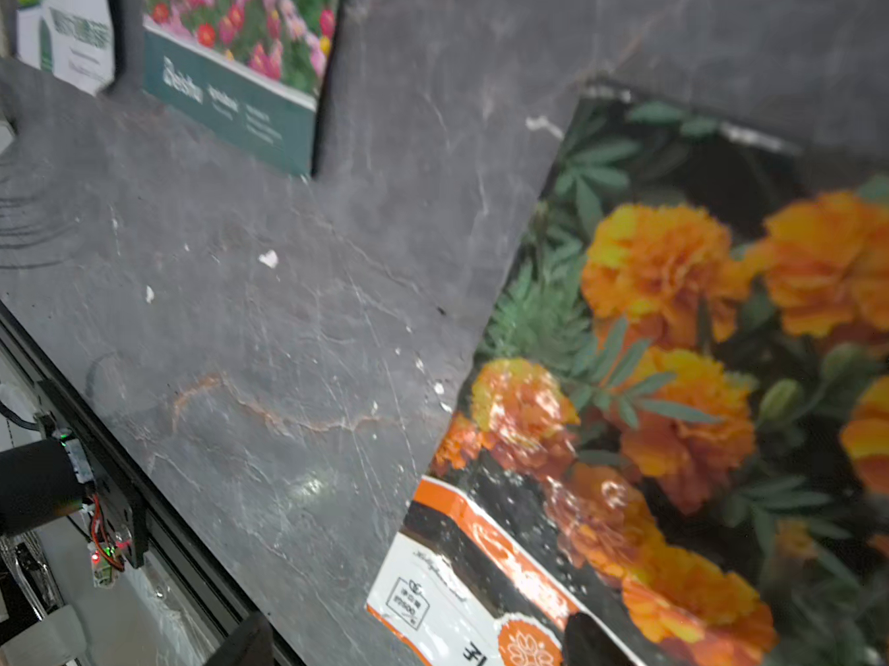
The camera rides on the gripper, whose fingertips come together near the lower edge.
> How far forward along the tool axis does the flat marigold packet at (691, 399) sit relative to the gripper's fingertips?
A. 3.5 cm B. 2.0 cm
B
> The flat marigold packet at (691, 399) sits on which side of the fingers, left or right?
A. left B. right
B
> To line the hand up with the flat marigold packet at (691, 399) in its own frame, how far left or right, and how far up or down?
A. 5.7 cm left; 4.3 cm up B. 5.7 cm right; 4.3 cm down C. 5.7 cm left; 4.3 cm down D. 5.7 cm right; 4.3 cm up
D
